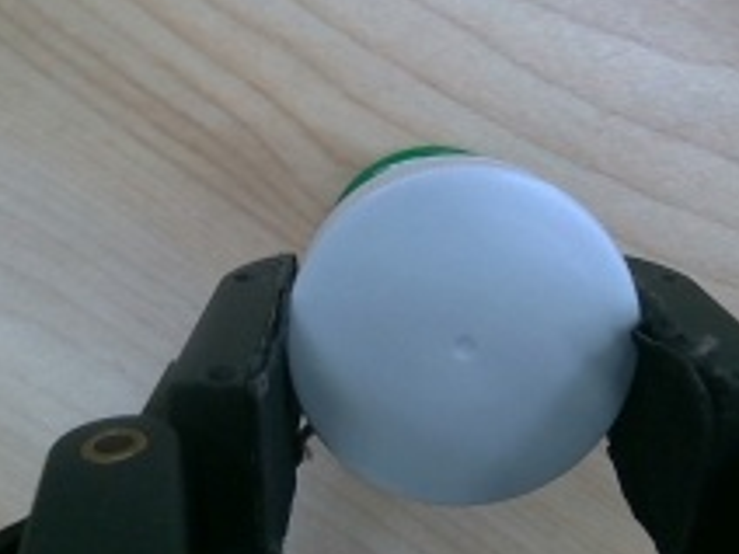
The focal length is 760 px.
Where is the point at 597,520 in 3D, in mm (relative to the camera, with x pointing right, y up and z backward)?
(45, -48, -147)

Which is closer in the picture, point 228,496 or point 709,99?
point 228,496

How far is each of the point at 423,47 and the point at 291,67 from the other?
2.3 centimetres

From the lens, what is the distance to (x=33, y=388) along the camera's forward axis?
0.14 metres

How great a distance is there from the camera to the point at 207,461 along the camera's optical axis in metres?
0.07

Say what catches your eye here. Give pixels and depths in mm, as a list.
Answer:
- small round bottle [454,346]: 82 mm

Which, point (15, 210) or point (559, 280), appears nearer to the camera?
point (559, 280)

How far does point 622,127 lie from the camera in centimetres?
13.0

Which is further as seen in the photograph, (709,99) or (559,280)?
(709,99)

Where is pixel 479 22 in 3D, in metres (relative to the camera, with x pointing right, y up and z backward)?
(0.019, 0.043, -0.127)

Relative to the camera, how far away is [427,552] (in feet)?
0.49

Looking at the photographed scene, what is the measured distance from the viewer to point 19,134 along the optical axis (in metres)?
0.13

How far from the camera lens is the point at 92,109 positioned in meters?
0.13

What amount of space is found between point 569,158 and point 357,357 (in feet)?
0.22

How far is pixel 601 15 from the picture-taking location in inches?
4.98

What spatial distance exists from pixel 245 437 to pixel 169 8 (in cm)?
8.5

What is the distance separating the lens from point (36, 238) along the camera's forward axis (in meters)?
0.14

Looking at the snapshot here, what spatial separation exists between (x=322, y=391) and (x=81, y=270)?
0.07 metres
